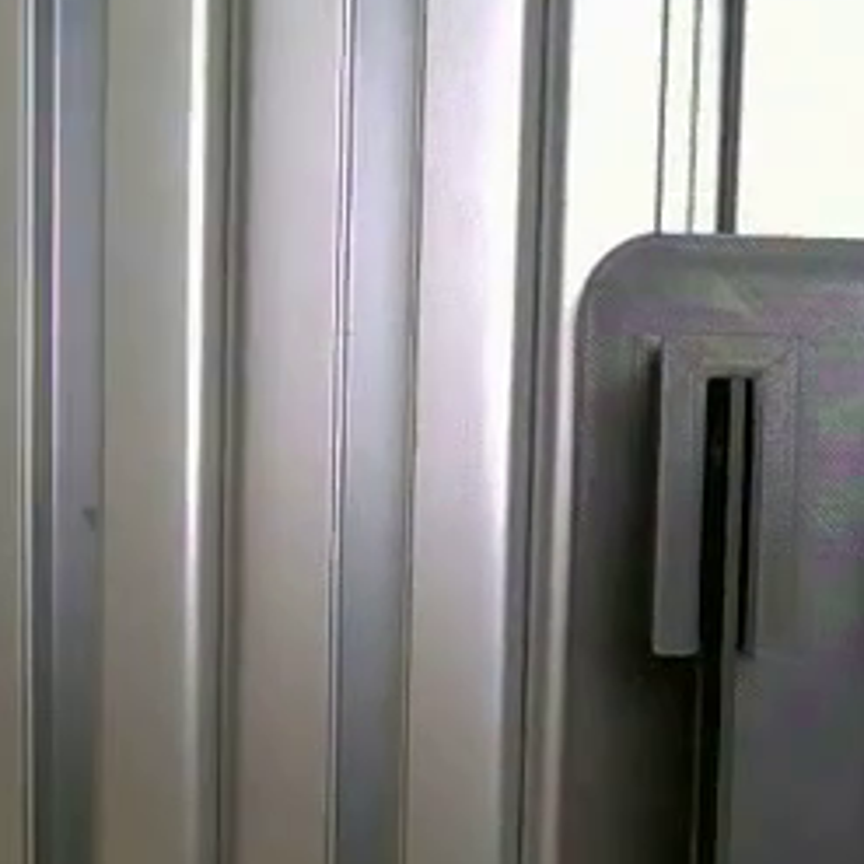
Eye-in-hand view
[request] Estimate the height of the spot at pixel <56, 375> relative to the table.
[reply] 0.0 centimeters.
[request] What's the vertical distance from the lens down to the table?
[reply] 18.1 centimeters.
